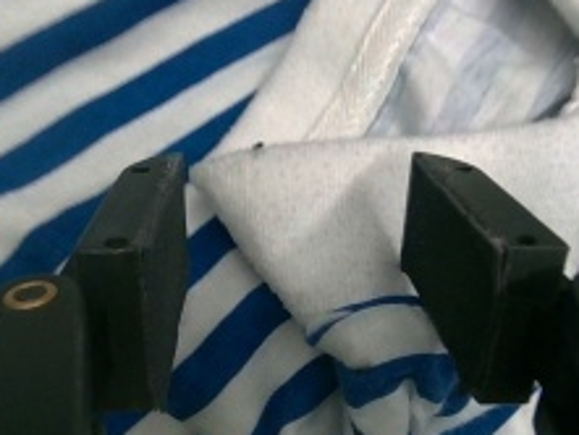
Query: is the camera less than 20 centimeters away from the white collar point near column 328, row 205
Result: Yes
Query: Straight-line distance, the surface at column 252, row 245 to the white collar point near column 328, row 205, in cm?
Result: 1.6 centimeters
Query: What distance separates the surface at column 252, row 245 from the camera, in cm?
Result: 10.5 centimeters
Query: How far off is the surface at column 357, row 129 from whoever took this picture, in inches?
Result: 5.3 inches
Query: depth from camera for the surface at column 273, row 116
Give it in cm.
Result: 13.4 centimeters
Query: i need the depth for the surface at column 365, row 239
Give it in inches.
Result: 4.2 inches
